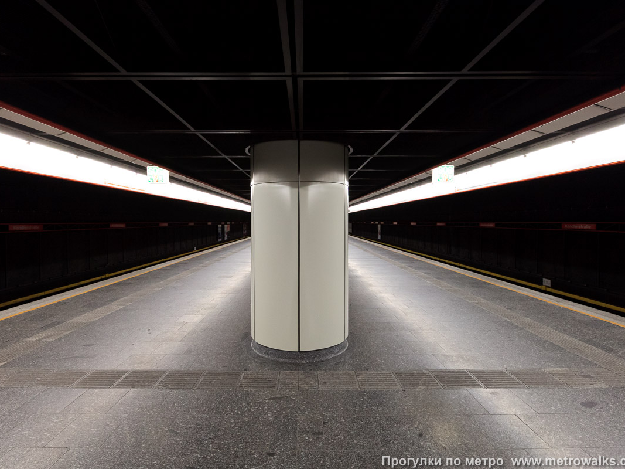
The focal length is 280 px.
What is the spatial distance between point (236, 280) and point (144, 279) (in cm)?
331

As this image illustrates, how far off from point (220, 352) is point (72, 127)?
11.5ft

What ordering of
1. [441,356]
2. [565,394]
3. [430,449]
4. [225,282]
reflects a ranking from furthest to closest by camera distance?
[225,282] → [441,356] → [565,394] → [430,449]

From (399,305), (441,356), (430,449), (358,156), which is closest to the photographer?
(430,449)

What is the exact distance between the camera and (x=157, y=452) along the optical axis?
232 cm

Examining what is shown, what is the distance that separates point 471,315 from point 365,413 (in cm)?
433

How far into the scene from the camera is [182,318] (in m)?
5.77

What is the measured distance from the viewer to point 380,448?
2.46m

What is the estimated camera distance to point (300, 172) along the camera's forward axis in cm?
413

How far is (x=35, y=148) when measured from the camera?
5.33 m

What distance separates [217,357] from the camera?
4.05 meters

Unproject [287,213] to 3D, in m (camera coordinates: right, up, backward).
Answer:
(-0.38, 0.31, -4.14)

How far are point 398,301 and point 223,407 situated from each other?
17.6ft

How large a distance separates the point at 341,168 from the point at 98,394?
13.9ft

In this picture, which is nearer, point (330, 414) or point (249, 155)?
point (330, 414)

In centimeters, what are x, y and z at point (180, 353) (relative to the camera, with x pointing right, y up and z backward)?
(-203, -181, -416)

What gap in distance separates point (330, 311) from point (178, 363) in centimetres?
231

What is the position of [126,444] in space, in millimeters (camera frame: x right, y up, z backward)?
(-1663, -1863, -2408)

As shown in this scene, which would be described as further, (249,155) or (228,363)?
(249,155)

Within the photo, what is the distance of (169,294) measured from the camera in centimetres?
763

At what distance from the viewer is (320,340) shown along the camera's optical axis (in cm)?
420

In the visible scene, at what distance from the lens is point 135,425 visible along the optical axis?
8.64 ft

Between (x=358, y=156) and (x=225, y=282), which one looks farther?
(x=225, y=282)
